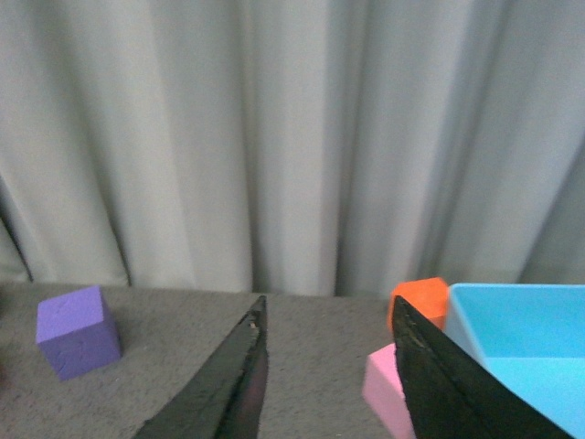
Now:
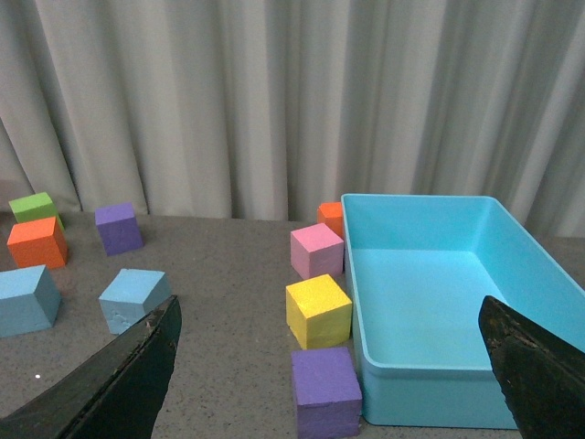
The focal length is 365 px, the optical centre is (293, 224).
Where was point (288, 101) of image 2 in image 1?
[347, 125]
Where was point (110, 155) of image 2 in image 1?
[64, 209]
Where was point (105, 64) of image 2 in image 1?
[44, 66]
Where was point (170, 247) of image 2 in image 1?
[163, 358]
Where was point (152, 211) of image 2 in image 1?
[134, 280]
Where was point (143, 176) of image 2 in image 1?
[119, 233]
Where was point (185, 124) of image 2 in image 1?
[183, 164]
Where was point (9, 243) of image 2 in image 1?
out of view
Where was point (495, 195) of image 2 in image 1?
out of view
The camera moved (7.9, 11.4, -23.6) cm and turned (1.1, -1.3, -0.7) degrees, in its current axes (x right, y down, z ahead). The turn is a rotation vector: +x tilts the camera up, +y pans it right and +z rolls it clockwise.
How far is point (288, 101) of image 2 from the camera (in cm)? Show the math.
Same point in image 1: (347, 125)
Lens distortion: small
Without the rotation = (347, 125) rotated by (-1.1, 1.3, 0.7) degrees = (356, 133)
Disparity in x = 356 - 288 = 68 px
Pixels from centre = 356 - 293 = 63 px
Depth = (focal length * move right - pixels from centre * move ahead) / disparity = (365 * 7.9 - 63 * (-23.6)) / 68 = (2883.5 - (-1486.8)) / 68 = 4370.3 / 68 = 64.3 cm
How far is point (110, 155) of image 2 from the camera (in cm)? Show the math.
Same point in image 1: (64, 209)
Lens distortion: small
Without the rotation = (64, 209) rotated by (-1.1, 1.3, 0.7) degrees = (76, 213)
Disparity in y = 213 - 155 = 58 px
Pixels from centre = 213 - 224 = -11 px
Depth = (focal length * move down - pixels from centre * move ahead) / disparity = (365 * 11.4 - (-11) * (-23.6)) / 58 = (4161 - 259.6) / 58 = 3901.4 / 58 = 67.3 cm
